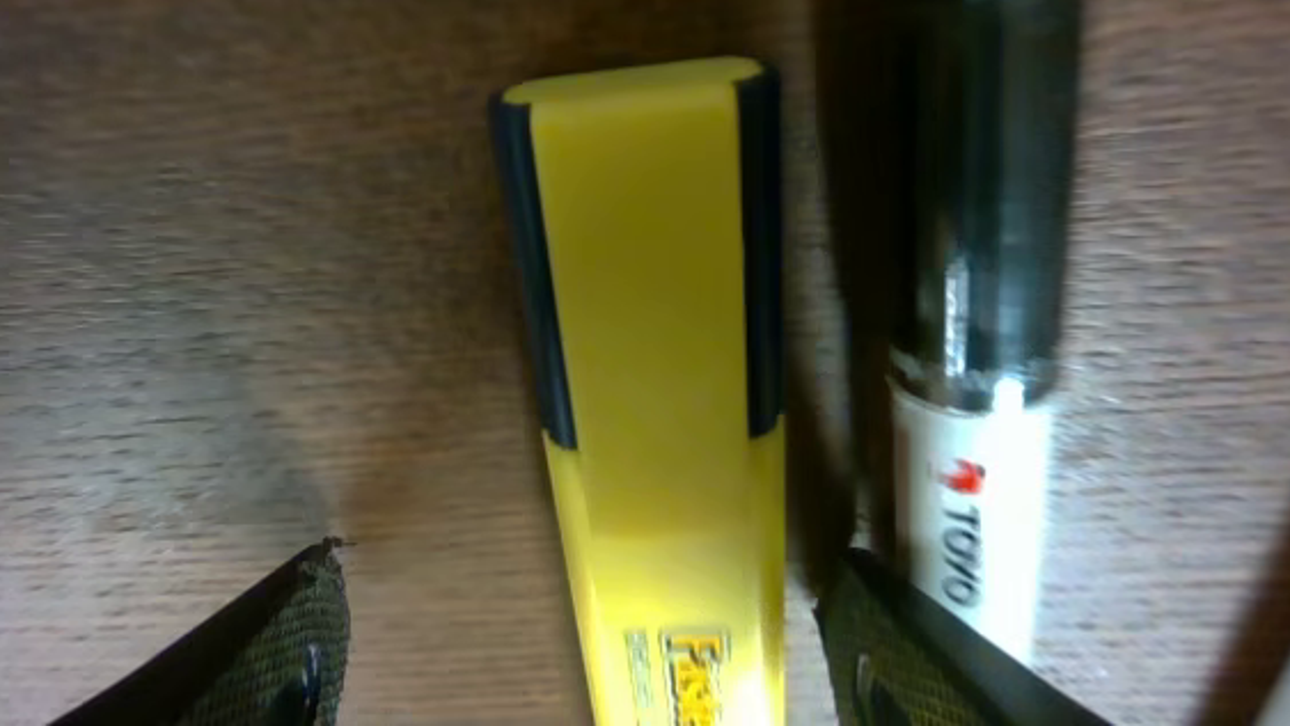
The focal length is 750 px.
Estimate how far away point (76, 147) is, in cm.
7.5
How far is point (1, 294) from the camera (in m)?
0.084
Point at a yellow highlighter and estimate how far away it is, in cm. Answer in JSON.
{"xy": [638, 145], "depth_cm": 5.8}
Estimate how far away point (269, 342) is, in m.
0.085
